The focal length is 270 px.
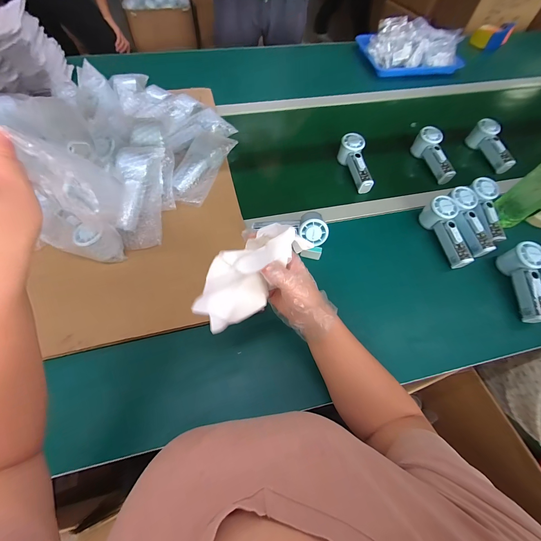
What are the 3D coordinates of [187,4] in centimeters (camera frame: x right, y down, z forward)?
(-48.4, -155.4, 155.7)

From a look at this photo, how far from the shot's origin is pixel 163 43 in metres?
1.615

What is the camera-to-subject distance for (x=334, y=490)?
0.225 meters

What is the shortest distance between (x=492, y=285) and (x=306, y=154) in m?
1.039

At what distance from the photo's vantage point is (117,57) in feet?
3.557

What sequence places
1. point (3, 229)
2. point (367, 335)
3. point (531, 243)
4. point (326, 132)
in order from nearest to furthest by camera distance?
point (3, 229) < point (531, 243) < point (367, 335) < point (326, 132)

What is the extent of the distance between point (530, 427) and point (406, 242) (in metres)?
0.588

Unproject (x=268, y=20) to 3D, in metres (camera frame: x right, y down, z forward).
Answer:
(-0.008, -1.066, 1.133)

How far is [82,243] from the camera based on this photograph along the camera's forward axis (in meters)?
0.461

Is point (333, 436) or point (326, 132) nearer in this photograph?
point (333, 436)

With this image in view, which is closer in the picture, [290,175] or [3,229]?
[3,229]

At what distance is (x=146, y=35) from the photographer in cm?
154.8

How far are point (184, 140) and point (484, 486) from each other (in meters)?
0.773

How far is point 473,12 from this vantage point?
1382mm

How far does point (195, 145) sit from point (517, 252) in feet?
2.317

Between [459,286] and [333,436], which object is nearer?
[333,436]

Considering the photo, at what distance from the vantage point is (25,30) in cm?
63.2

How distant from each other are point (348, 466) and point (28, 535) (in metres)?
0.262

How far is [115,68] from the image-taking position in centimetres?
109.5

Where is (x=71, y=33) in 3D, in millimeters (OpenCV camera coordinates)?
(-898, -1072, 1203)

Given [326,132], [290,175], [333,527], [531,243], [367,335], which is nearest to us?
[333,527]

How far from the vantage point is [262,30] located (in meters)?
1.188

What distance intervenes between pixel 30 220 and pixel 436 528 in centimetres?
41.5
